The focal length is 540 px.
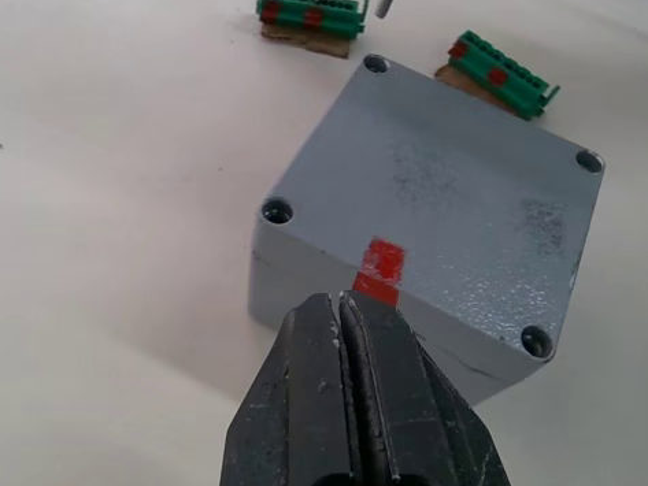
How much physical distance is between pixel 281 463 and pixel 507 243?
0.327ft

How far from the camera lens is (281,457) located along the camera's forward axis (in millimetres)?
60

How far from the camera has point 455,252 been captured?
0.446ft

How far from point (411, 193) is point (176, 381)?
8.5 centimetres

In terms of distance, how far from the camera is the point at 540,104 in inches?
9.44

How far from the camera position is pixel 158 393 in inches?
5.89

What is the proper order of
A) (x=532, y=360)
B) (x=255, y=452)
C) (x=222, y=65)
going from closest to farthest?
(x=255, y=452)
(x=532, y=360)
(x=222, y=65)

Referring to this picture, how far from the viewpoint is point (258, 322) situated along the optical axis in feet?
0.538

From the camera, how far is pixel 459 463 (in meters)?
0.061

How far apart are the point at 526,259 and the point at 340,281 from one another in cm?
4.8

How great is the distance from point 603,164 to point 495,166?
3.5cm

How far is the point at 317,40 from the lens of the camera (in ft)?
0.786

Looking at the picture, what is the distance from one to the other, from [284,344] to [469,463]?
29mm

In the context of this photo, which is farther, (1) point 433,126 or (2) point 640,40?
(2) point 640,40

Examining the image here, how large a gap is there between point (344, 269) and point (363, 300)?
0.159 ft

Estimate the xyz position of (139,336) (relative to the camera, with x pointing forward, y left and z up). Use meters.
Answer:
(0.157, 0.055, -0.028)

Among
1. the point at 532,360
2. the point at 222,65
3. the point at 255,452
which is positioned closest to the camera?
the point at 255,452

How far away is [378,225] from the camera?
136 millimetres

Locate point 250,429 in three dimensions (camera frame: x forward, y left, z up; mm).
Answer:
(65, 9, -23)

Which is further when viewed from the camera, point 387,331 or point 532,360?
point 532,360

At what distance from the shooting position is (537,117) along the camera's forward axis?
0.248 meters

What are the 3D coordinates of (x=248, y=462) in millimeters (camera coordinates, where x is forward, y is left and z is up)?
(61, 9, -25)

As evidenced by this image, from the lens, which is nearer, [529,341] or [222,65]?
[529,341]
